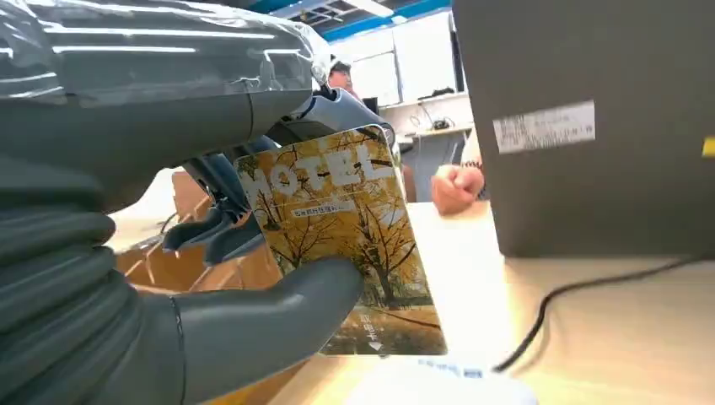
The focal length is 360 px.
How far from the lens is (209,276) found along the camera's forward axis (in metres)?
0.282
